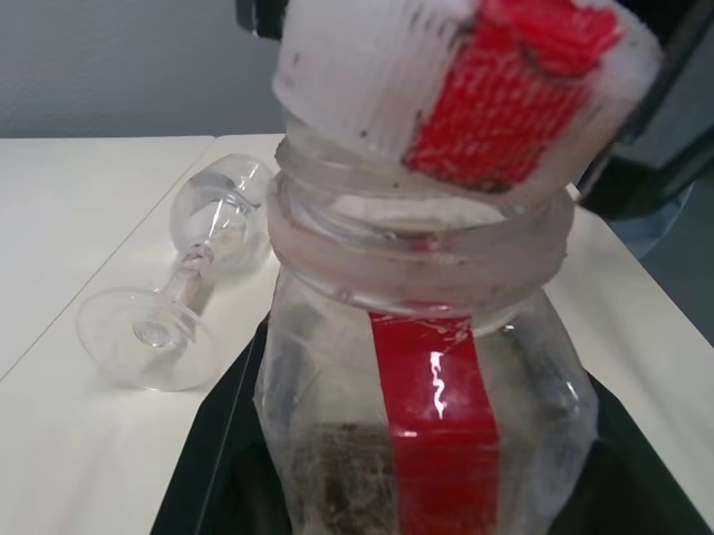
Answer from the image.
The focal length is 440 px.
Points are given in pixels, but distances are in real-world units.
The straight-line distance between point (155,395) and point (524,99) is 25 cm.
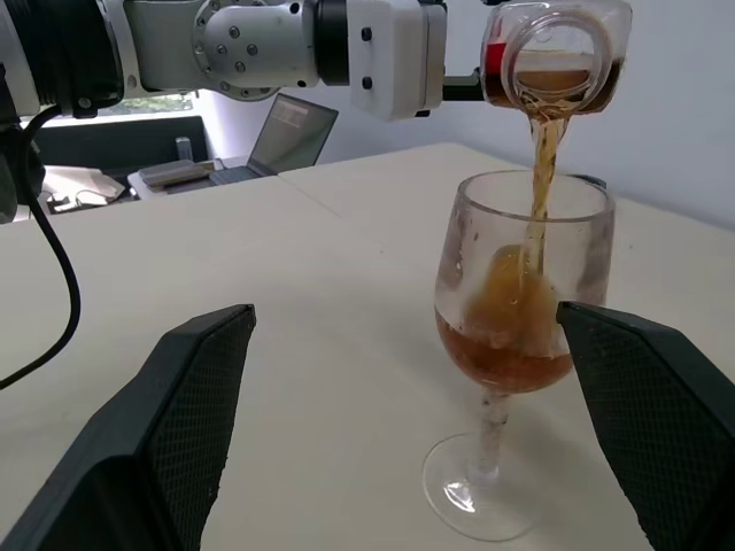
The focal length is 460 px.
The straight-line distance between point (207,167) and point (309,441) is 106 cm.
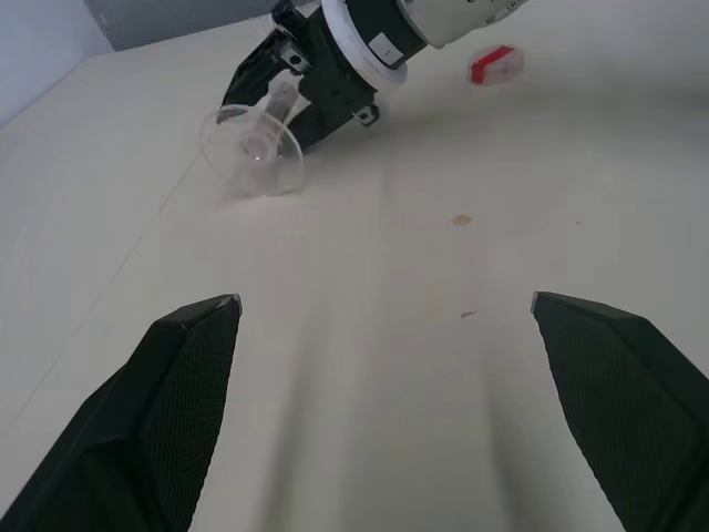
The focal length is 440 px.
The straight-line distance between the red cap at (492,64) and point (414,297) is 20 cm.
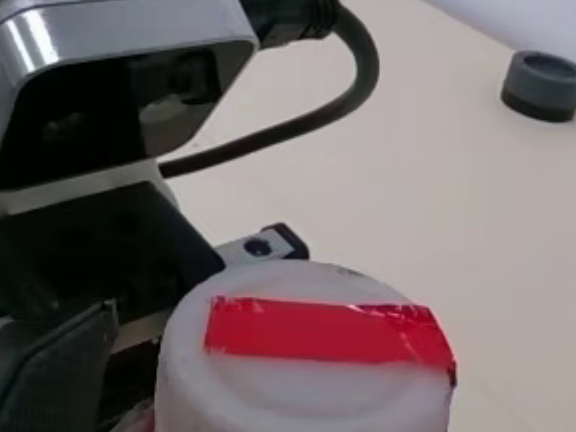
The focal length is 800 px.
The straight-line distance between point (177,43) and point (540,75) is 59 cm.
